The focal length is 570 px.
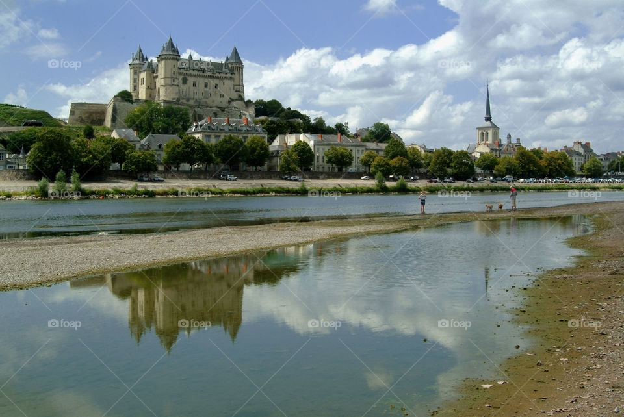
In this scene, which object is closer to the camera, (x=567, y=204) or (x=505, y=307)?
(x=505, y=307)

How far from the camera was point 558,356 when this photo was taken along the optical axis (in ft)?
31.3

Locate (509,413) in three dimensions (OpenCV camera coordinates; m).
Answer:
(2.61, 2.71, 7.54)

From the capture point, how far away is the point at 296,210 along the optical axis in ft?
158

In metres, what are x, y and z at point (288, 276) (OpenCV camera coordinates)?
(-0.71, 2.09, 17.55)

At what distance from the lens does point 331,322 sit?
12.3 meters

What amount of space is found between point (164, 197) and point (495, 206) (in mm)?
36721

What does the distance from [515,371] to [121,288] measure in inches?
420

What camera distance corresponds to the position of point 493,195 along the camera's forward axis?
262ft

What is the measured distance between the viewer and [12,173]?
70.5 meters

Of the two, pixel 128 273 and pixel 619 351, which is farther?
pixel 128 273

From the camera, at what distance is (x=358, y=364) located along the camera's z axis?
9828mm

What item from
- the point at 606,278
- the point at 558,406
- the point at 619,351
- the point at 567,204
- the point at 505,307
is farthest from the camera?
the point at 567,204

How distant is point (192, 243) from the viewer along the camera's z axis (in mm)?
24312

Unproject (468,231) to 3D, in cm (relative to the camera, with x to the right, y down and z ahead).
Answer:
(840, 123, 3048)

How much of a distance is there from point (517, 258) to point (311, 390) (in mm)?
13717

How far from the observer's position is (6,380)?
9.38 meters

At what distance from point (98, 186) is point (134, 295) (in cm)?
5941

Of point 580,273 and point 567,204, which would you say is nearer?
point 580,273

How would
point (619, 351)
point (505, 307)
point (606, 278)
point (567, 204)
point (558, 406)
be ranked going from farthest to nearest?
point (567, 204)
point (606, 278)
point (505, 307)
point (619, 351)
point (558, 406)

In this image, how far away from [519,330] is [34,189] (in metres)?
62.8

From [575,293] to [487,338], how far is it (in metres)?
4.38

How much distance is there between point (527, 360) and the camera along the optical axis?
31.1ft
